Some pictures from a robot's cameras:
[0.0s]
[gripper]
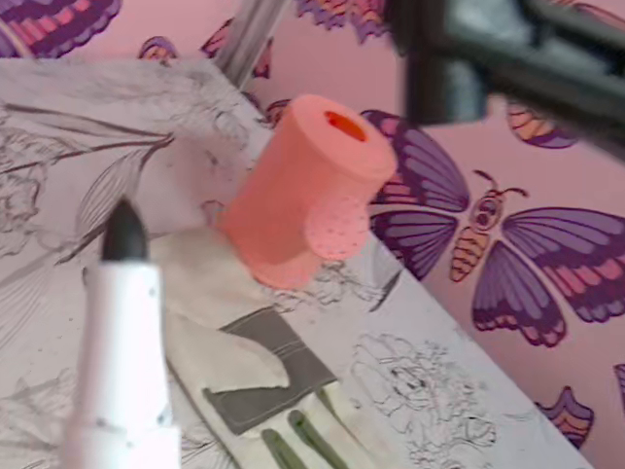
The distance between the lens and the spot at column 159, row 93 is 71.5 centimetres.
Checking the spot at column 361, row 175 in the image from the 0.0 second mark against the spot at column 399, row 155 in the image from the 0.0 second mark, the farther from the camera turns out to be the spot at column 399, row 155 in the image from the 0.0 second mark.
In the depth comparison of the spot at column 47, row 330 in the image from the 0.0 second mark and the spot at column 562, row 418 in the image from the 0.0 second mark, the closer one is the spot at column 47, row 330 in the image from the 0.0 second mark.
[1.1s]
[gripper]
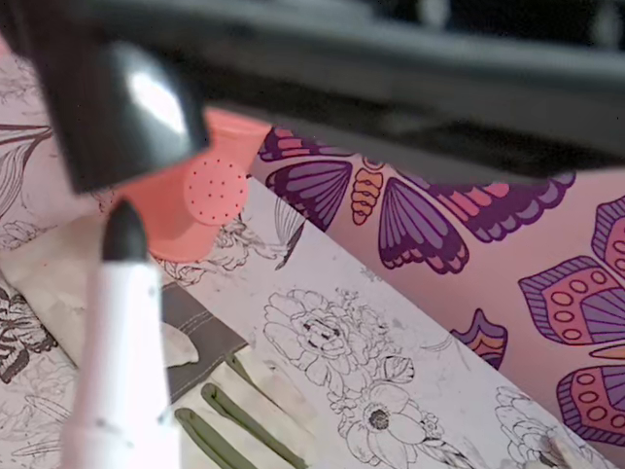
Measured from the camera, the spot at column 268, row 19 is 5.6 centimetres away.
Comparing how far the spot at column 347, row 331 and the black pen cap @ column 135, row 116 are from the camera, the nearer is the black pen cap @ column 135, row 116.
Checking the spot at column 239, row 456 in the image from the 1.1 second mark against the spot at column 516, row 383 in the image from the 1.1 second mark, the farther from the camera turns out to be the spot at column 516, row 383 in the image from the 1.1 second mark.
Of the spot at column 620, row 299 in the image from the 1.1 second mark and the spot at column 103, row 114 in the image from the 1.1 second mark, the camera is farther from the spot at column 620, row 299 in the image from the 1.1 second mark.
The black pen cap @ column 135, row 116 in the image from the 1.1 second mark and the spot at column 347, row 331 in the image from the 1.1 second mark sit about 54.7 centimetres from each other.
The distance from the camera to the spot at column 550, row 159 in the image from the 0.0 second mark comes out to 70.4 centimetres.
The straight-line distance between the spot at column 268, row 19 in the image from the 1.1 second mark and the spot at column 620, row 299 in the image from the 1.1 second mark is 65.3 centimetres.
